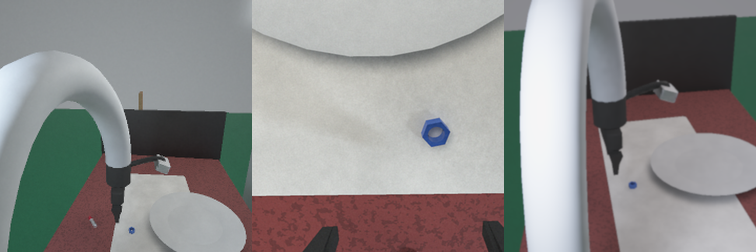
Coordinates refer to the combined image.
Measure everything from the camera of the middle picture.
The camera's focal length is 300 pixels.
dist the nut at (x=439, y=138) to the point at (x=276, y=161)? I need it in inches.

4.3 inches.

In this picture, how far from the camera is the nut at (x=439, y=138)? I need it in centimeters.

19.5 centimeters.

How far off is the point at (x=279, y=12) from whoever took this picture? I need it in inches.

6.4 inches.

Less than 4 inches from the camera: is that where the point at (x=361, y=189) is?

No.

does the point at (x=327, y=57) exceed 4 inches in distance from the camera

Yes.

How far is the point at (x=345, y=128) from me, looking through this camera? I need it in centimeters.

20.0 centimeters.

